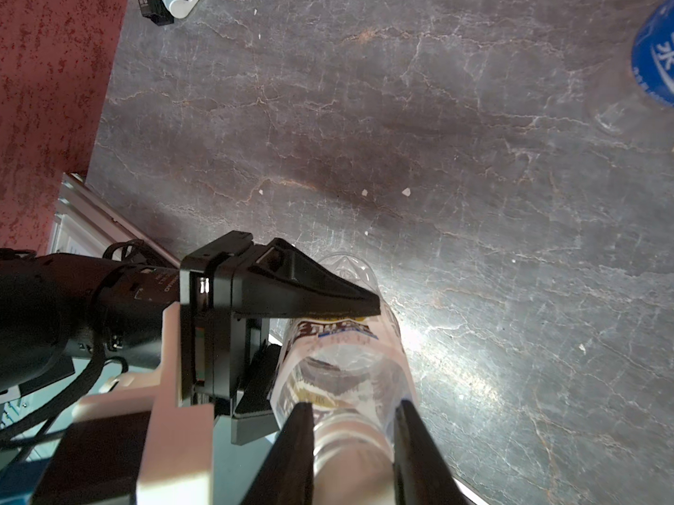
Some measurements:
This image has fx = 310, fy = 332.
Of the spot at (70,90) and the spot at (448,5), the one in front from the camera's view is the spot at (448,5).
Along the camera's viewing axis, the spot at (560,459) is 310 mm out.
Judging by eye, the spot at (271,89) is 396 mm from the camera.
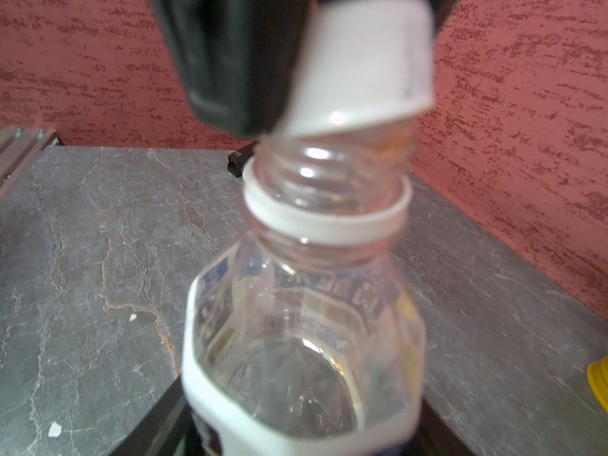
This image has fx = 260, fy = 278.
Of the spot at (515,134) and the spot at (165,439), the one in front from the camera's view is the spot at (165,439).
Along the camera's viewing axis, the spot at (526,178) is 455 mm out.
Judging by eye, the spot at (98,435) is 162 mm from the camera.
